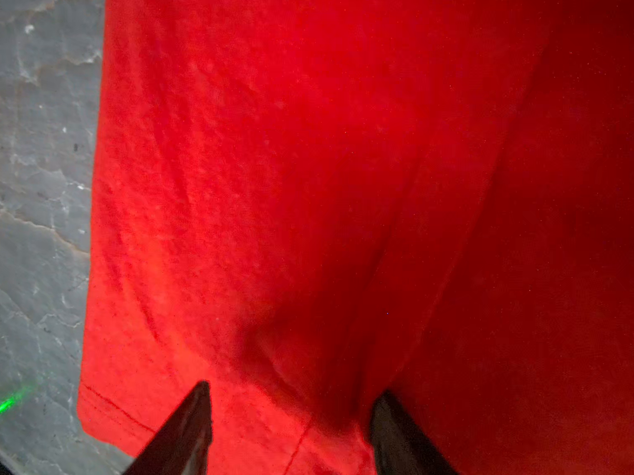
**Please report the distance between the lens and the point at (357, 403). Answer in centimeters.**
Roughly 9.6 centimeters.

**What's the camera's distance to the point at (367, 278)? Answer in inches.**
Roughly 3.5 inches.

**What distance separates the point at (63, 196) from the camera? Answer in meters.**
Roughly 0.115 meters.

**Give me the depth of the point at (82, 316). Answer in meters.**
Roughly 0.129 meters.

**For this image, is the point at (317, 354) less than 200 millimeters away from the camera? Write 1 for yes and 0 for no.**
1

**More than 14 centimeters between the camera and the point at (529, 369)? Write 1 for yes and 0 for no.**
0

